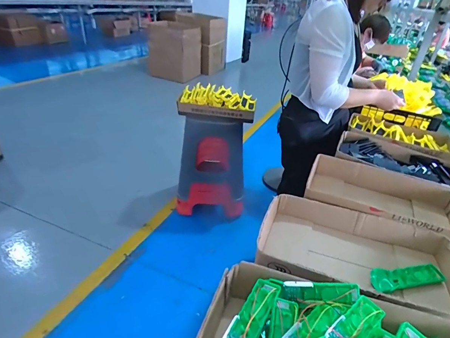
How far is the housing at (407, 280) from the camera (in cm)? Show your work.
Edge pixels: (370, 282), (444, 275)
Actual span ≈ 15.8 cm
Apparent span = √((444 − 370)² + (282 − 275)²) = 74 px
Focal length ≈ 290 px
Distance = focal length × actual span / apparent span = 290 × 15.8 / 74 = 61.9 cm
